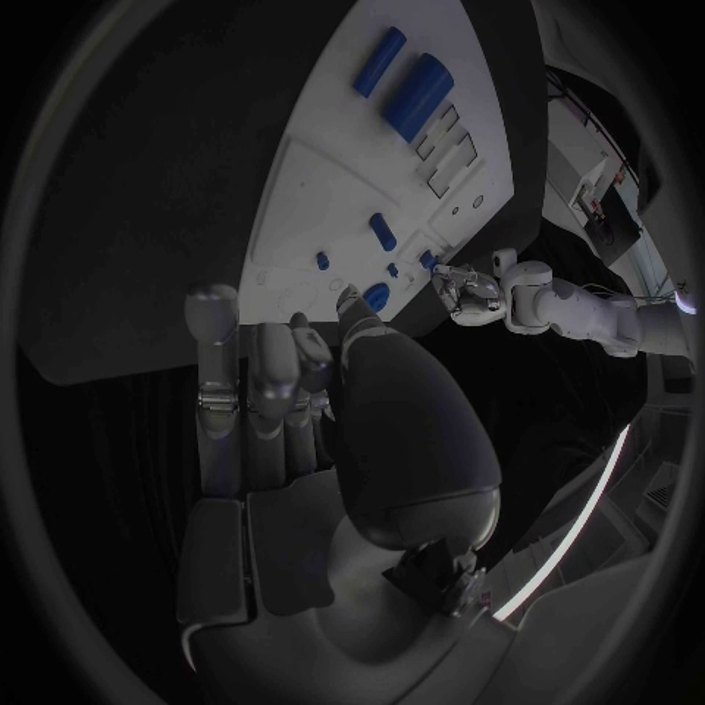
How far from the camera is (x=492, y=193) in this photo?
0.791 feet

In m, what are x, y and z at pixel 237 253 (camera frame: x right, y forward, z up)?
(-0.116, 0.181, 0.084)

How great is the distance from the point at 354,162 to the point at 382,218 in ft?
0.207

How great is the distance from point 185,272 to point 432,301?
1.902ft

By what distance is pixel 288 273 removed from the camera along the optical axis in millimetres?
233

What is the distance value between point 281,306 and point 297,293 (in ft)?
0.102

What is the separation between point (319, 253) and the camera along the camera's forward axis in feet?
0.704

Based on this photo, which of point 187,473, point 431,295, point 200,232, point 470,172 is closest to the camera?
point 200,232

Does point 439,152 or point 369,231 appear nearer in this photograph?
point 439,152

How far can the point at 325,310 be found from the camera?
0.347 m

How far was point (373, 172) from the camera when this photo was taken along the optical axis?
170 millimetres

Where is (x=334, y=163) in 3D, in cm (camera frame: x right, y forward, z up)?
(-1.0, 13.9, 12.9)

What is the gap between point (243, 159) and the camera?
11.6 centimetres

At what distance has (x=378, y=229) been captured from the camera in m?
0.200

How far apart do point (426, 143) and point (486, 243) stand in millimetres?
364

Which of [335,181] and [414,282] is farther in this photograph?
[414,282]

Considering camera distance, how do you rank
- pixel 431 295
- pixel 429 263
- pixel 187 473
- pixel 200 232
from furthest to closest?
pixel 187 473
pixel 431 295
pixel 429 263
pixel 200 232

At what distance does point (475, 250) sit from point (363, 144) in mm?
388

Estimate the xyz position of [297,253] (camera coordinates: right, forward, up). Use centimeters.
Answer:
(-5.3, 20.1, 8.6)

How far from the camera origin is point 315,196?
0.156 metres

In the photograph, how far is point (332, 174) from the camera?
0.478ft

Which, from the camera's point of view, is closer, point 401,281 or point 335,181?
point 335,181

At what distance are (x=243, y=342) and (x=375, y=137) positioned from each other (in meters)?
0.298
